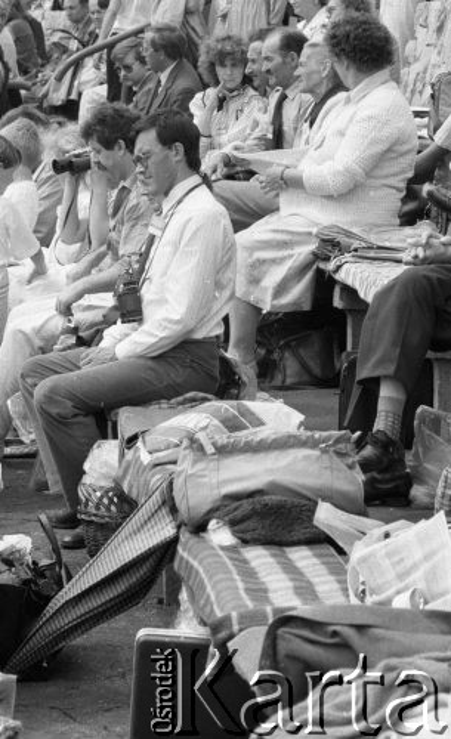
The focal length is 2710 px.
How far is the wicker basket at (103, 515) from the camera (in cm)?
981.8
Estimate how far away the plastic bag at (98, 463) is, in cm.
999.8
